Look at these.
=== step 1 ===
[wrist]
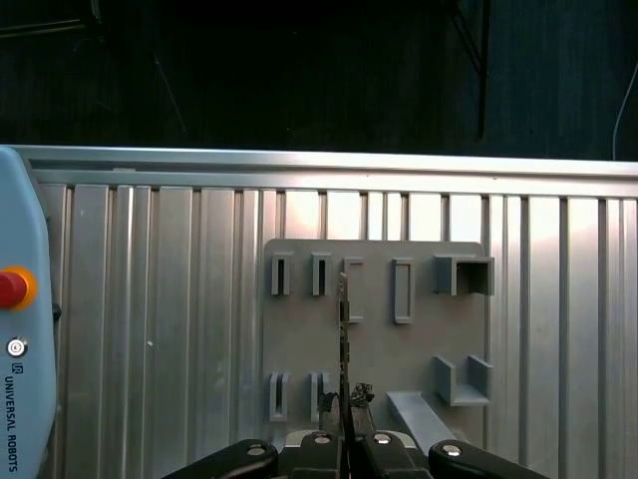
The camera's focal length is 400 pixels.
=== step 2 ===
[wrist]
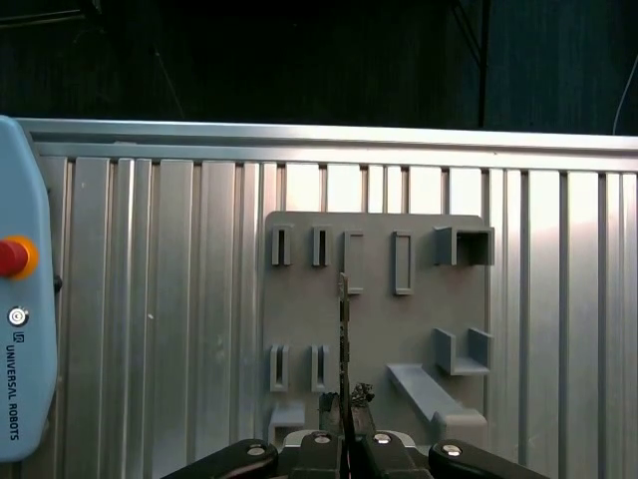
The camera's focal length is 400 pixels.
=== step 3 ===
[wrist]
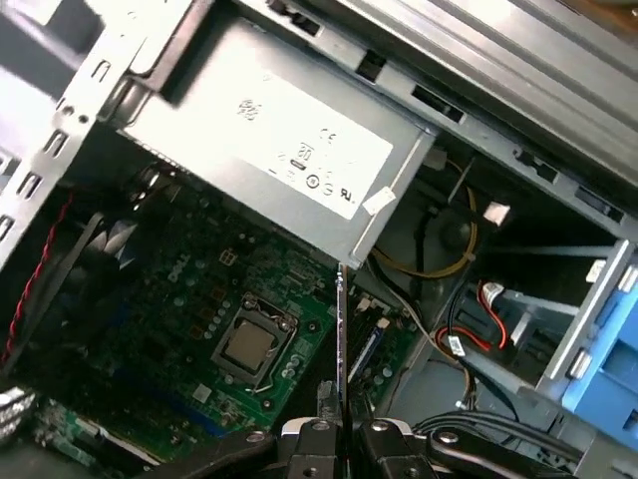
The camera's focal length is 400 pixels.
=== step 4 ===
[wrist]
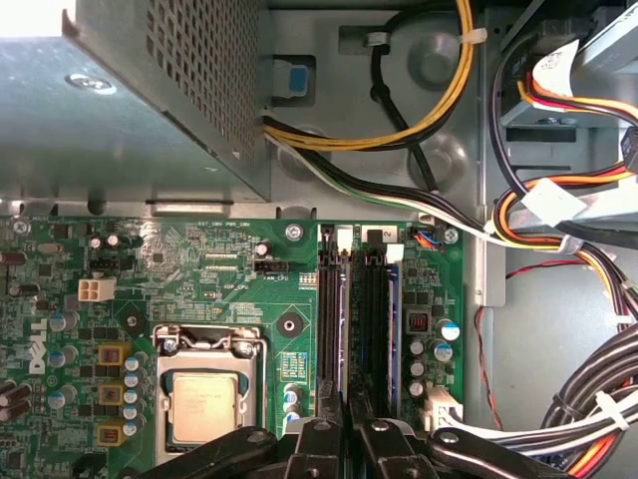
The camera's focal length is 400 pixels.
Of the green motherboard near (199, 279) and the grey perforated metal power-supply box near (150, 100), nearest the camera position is the grey perforated metal power-supply box.
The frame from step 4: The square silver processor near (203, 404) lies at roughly 7 inches from the camera.
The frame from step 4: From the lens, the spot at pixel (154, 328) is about 7 inches away.
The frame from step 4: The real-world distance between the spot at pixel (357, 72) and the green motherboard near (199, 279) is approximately 5 inches.
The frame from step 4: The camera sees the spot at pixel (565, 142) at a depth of 7 inches.
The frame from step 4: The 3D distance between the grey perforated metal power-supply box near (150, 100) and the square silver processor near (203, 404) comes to 6 inches.
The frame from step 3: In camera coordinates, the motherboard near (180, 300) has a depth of 13 inches.
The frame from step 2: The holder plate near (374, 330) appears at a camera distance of 14 inches.
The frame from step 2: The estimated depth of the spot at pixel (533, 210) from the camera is 15 inches.
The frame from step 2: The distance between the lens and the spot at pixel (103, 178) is 14 inches.
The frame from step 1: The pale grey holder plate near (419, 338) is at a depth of 15 inches.
